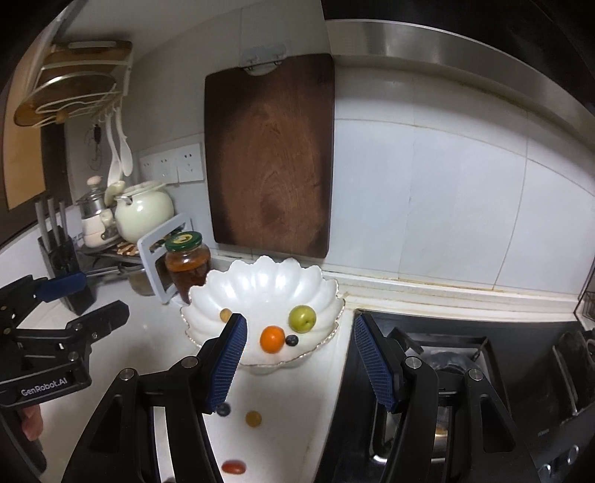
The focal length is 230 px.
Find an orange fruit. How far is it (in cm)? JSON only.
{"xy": [273, 336], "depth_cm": 33.5}
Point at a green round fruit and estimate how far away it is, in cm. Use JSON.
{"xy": [302, 315], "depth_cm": 37.4}
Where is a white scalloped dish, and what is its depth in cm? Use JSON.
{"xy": [263, 291], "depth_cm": 48.8}
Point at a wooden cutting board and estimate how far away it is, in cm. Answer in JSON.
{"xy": [269, 126], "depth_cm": 36.4}
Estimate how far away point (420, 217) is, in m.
0.390
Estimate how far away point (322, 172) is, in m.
0.377
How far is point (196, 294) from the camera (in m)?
0.407
